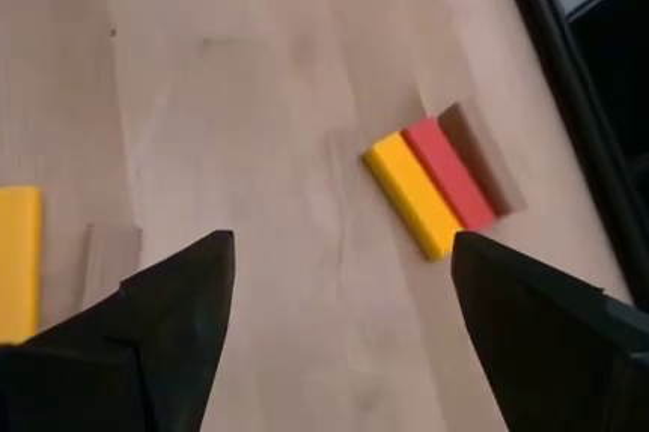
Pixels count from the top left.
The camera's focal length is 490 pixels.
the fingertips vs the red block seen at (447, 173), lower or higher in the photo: Lower.
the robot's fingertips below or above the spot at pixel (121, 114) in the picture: Below.
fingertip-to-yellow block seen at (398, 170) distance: 0.178 m.
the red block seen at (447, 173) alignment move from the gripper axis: Right 0.075 m; down 0.050 m.
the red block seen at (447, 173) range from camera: 0.288 m.
